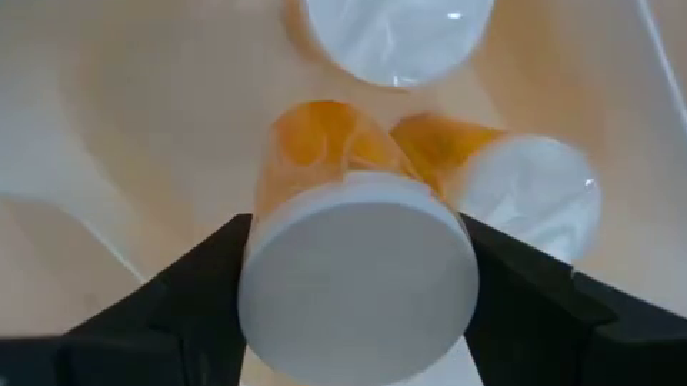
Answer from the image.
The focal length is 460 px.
Before I do anything, I need to know how wide the white cap at [360, 282] is. [mm] No need to be exact.
Approx. 45 millimeters
What is the distance between the camera and the white cap at [360, 282] in mm? No need to be exact.
Approx. 86 millimeters
